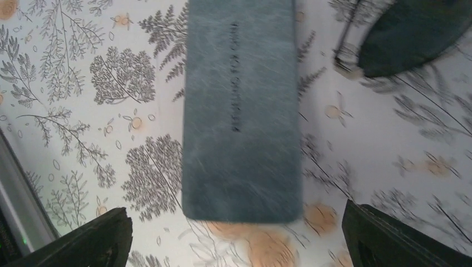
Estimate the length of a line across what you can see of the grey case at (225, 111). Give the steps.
Physical size ≈ 6.4 cm
Edge pixels: (184, 111), (297, 111)
Size in the image = 297 − 184 = 113 px
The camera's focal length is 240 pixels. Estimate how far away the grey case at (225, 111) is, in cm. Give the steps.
Distance from the camera = focal length × physical size / size in the image = 240 × 6.4 / 113 = 13.6 cm
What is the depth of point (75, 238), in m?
0.07
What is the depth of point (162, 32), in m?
0.20
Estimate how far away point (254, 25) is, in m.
0.14
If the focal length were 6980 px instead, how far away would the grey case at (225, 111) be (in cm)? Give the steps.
Distance from the camera = focal length × physical size / size in the image = 6980 × 6.4 / 113 = 395.3 cm
